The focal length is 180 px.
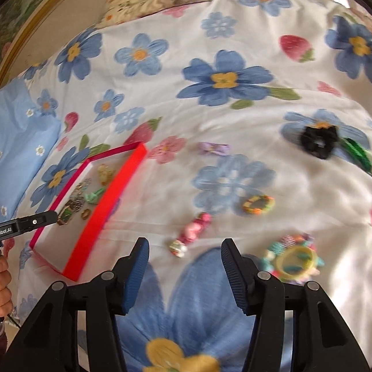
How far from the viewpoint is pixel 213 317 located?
0.120 m

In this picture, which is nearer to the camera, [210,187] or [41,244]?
[210,187]

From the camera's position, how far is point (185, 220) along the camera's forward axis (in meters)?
0.210

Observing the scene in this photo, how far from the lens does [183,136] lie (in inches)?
13.38

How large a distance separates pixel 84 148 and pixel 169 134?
1.134 feet

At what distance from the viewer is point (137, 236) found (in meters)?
0.211

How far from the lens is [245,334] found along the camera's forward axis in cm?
10.2

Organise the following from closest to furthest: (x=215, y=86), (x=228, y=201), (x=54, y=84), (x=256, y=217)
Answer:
(x=256, y=217) → (x=228, y=201) → (x=215, y=86) → (x=54, y=84)

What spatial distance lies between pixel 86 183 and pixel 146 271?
0.304m

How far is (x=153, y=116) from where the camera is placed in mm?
452

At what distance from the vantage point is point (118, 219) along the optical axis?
0.247 m

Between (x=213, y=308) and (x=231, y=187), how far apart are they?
14.7 cm

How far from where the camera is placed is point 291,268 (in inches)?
5.00

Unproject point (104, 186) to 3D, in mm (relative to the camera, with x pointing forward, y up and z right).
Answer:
(314, -1, -156)

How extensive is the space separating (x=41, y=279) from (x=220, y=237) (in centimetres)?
29.6

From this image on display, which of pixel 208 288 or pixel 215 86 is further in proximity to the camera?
pixel 215 86

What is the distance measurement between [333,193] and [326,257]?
0.086 m

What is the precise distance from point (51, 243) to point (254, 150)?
41.4 centimetres

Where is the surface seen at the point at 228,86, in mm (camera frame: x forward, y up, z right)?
(429, 277, 120)

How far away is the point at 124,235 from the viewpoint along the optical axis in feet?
0.724

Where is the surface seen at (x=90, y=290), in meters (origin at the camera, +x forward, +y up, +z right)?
(0.059, -0.045, -0.042)

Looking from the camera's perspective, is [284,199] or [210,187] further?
[210,187]

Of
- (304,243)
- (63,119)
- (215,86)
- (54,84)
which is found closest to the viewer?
(304,243)
